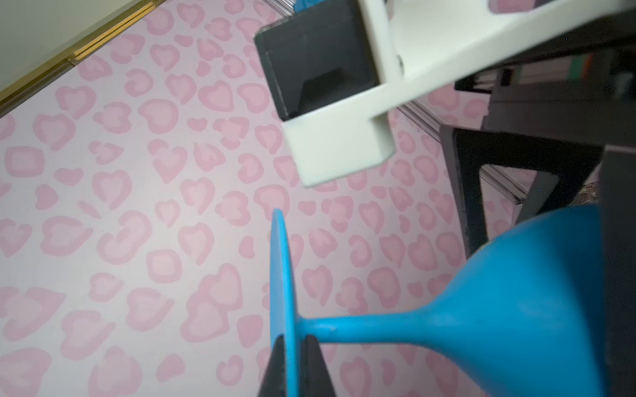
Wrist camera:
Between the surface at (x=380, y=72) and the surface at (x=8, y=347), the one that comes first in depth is the surface at (x=380, y=72).
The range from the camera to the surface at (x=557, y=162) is 0.148 metres.
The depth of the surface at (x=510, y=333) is 0.099 metres.
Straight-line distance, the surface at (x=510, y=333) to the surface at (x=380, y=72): 0.080 metres.
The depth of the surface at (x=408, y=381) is 0.582 metres.
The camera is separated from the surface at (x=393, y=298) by 0.624 metres.
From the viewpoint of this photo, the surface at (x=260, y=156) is 0.608 metres away.
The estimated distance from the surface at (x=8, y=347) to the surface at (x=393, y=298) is 0.593 metres.
